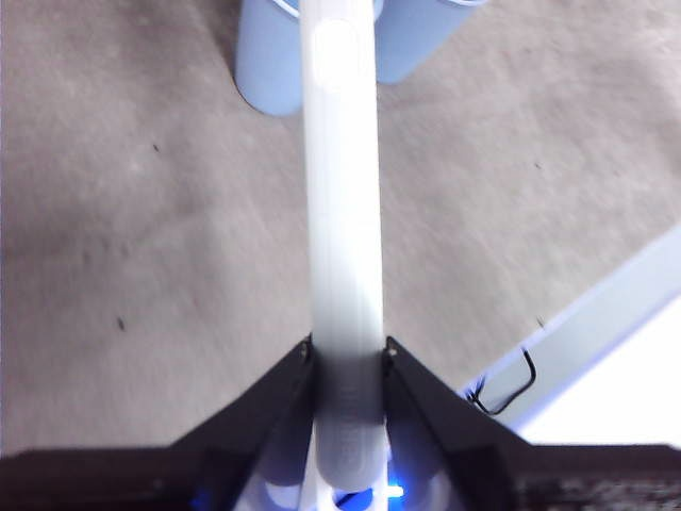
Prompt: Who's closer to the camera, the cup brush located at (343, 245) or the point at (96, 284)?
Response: The cup brush located at (343, 245).

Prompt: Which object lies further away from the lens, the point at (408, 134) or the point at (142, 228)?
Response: The point at (408, 134).

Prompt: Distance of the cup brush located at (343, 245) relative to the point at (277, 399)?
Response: Around 38 mm.

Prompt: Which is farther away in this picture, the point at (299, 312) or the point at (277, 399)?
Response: The point at (299, 312).

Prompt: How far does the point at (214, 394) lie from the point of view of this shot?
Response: Around 287 mm.

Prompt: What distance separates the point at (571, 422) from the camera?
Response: Around 390 mm.

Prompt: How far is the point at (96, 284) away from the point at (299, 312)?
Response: Around 123 mm.

